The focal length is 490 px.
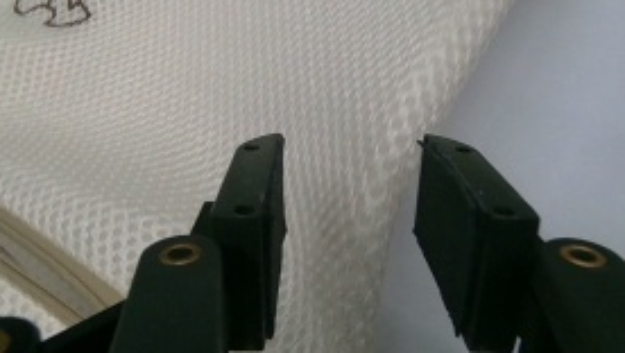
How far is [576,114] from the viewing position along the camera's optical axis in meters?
0.159

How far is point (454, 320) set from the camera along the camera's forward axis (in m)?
0.083

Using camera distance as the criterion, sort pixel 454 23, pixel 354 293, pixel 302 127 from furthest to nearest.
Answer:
pixel 302 127 → pixel 454 23 → pixel 354 293

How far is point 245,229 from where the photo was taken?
7.4 centimetres

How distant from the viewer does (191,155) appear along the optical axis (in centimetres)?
16.2

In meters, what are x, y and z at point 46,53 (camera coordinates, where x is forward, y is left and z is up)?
(0.189, 0.104, 0.048)

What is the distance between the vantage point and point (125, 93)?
0.586 feet

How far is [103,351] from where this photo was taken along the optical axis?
6.8cm

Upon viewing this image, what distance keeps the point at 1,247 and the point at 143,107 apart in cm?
6.5

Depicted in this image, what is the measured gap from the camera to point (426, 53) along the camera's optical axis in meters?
0.118

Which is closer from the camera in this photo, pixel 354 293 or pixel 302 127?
pixel 354 293

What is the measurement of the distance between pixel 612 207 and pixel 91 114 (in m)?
0.172

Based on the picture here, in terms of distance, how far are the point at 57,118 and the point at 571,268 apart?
170 millimetres

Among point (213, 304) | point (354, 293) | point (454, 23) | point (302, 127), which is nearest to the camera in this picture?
point (213, 304)

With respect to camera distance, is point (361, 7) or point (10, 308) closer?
point (10, 308)

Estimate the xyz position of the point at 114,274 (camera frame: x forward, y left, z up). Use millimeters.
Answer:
(118, 47, -23)

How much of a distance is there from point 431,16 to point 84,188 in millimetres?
110

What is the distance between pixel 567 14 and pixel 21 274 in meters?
0.198

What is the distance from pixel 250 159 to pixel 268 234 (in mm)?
20

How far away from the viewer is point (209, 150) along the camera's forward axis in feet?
0.532

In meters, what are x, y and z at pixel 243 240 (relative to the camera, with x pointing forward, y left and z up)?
(0.075, 0.010, -0.010)

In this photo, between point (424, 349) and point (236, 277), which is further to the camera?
point (424, 349)

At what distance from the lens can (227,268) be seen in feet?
0.248
